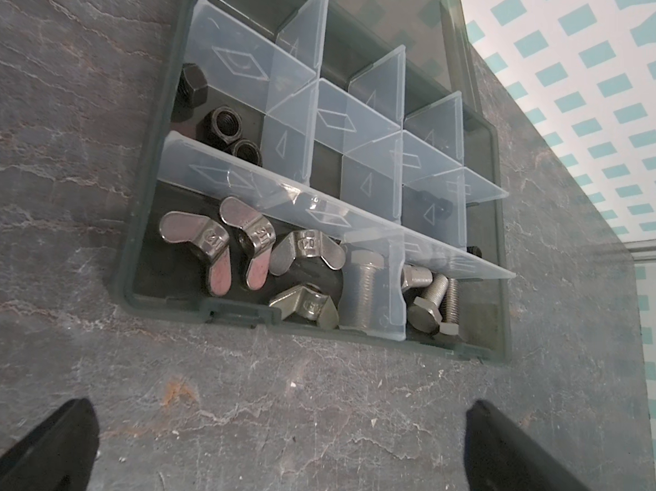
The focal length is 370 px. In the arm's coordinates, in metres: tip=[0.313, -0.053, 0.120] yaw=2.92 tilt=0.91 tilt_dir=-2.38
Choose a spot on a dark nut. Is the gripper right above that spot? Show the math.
Dark nut: at (222, 126)
Where the gripper would land: (139, 372)
Error right in the image ≈ 0.035 m
Error up in the image ≈ 0.128 m
Image right, in the arm's axes = (cos(yaw), sin(yaw)) = (cos(2.92), sin(2.92)) = (-0.976, 0.220)
Image up, in the arm's axes = (-sin(yaw), cos(yaw)) = (-0.220, -0.976)
Move = error right × image right + error up × image up = 0.035 × (-0.976, 0.220) + 0.128 × (-0.220, -0.976) = (-0.062, -0.117) m
Target = tip + move = (0.313, -0.053) + (-0.062, -0.117) = (0.251, -0.170) m
Distance to move = √((-0.062)² + (-0.117)²) = 0.132 m
Lined up (within 0.02 m)? 0.132 ≥ 0.02, so no
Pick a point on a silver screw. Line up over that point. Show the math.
Silver screw: at (425, 317)
Where the gripper would land: (139, 372)
Error right in the image ≈ 0.207 m
Error up in the image ≈ 0.022 m
Image right, in the arm's axes = (cos(yaw), sin(yaw)) = (cos(2.92), sin(2.92)) = (-0.976, 0.220)
Image up, in the arm's axes = (-sin(yaw), cos(yaw)) = (-0.220, -0.976)
Move = error right × image right + error up × image up = 0.207 × (-0.976, 0.220) + 0.022 × (-0.220, -0.976) = (-0.207, 0.024) m
Target = tip + move = (0.313, -0.053) + (-0.207, 0.024) = (0.106, -0.029) m
Distance to move = √((-0.207)² + 0.024²) = 0.208 m
Already lined up (within 0.02 m)? 0.208 ≥ 0.02, so no
